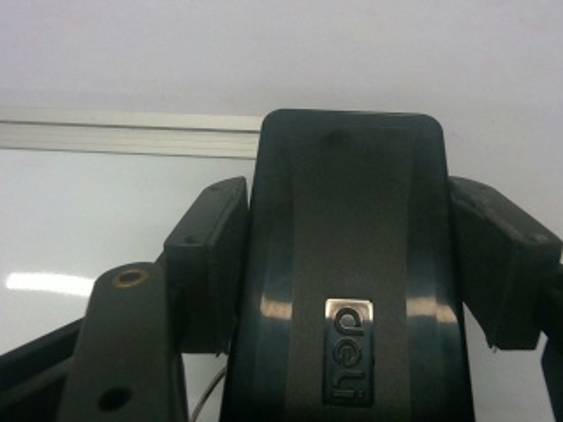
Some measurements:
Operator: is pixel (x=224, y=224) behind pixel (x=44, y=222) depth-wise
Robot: No.
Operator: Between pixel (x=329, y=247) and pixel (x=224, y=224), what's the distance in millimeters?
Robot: 22 mm.
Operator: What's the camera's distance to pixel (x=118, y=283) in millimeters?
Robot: 69 mm.
